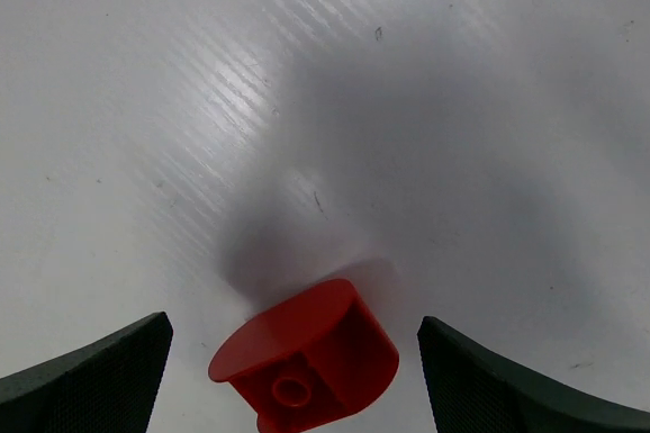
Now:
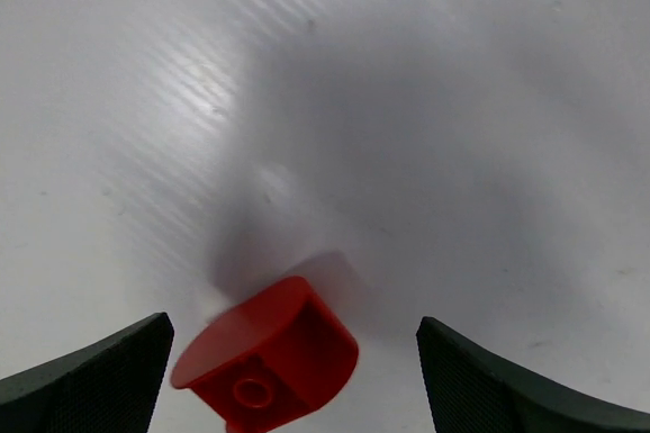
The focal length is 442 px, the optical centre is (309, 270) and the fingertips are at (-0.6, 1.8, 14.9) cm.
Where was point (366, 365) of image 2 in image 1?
[401, 373]
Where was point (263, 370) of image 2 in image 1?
[306, 369]
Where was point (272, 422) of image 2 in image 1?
[308, 422]
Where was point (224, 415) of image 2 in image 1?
[259, 412]
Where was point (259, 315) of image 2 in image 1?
[303, 315]
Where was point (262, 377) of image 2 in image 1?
[302, 376]
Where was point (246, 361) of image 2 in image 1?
[290, 359]
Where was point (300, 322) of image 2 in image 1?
[344, 324]
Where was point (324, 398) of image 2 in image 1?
[363, 402]
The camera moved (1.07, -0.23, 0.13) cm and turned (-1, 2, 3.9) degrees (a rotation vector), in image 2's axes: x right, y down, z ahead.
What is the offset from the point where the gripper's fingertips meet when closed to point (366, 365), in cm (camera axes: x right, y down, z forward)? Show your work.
Match in image 1: (401, 373)
Lens distortion: small
Corrected for the turn = (401, 373) rotated by (1, -2, -3.9) degrees = (391, 358)
Parallax in x = 391 − 366 = 25 px
Pixels from centre = 391 − 309 = 82 px
Depth = (focal length × move right − pixels from centre × move ahead) / parallax = (442 × 1.07 − 82 × 0.13) / 25 = (472.94 − 10.66) / 25 = 462.28 / 25 = 18.5 cm
Right of the camera = (x − centre x) × depth / focal length = (366 − 309) × 18.5 / 442 = 2.4 cm
Down from the camera = (y − centre y) × depth / focal length = (365 − 270) × 18.5 / 442 = 4.0 cm
From the fingertips = (right, down, depth) − fingertips = (2.4, 4.0, 18.5) − (-0.6, 1.8, 14.9) = (3.0, 2.2, 3.6) cm
Would closing now pinch that exact spot? no
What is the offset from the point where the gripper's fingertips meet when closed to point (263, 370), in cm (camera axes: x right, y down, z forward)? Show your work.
Match in image 1: (306, 369)
Lens distortion: small
Corrected for the turn = (306, 369) rotated by (1, -2, -3.9) degrees = (297, 361)
Parallax in x = 297 − 263 = 34 px
Pixels from centre = 297 − 309 = -12 px
Depth = (focal length × move right − pixels from centre × move ahead) / parallax = (442 × 1.07 − (-12) × 0.13) / 34 = (472.94 − (-1.56)) / 34 = 474.5 / 34 = 14.0 cm
Right of the camera = (x − centre x) × depth / focal length = (263 − 309) × 14.0 / 442 = -1.5 cm
Down from the camera = (y − centre y) × depth / focal length = (370 − 270) × 14.0 / 442 = 3.2 cm
From the fingertips = (right, down, depth) − fingertips = (-1.5, 3.2, 14.0) − (-0.6, 1.8, 14.9) = (-0.9, 1.4, -0.9) cm
Would closing now pinch that exact spot? yes
